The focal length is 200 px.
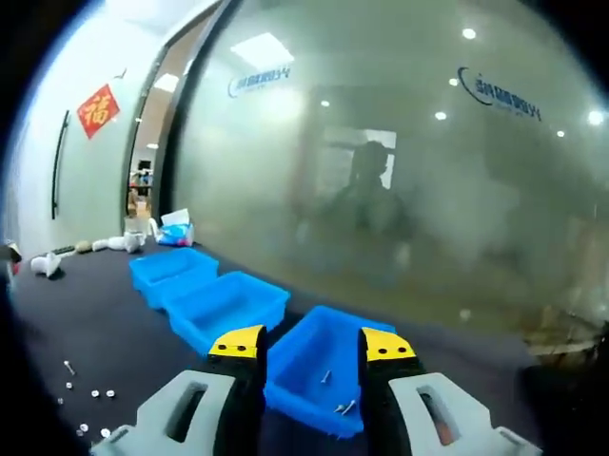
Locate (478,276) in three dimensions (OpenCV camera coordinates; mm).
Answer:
(325, 84, 295)

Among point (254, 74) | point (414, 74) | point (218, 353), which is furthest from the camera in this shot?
point (254, 74)

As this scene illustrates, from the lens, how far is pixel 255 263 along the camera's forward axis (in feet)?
1.697

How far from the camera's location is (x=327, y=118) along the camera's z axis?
38.1cm

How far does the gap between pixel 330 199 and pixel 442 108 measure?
308 millimetres

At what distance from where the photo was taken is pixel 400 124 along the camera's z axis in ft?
1.061

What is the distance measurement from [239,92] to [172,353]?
2.158 ft

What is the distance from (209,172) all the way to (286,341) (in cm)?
55.8

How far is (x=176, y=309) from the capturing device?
7.83 inches

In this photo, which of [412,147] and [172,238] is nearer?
[412,147]

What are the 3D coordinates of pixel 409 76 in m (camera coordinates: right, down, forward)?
(0.201, -0.334, 0.290)

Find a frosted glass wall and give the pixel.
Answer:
(400, 171)

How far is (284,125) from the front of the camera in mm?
424

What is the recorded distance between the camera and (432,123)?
0.295 meters

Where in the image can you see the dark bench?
(105, 342)

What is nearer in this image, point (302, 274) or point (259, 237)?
point (302, 274)

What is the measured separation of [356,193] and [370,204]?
3.6 centimetres

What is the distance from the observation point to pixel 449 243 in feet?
1.041

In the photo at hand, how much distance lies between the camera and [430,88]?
0.914 ft
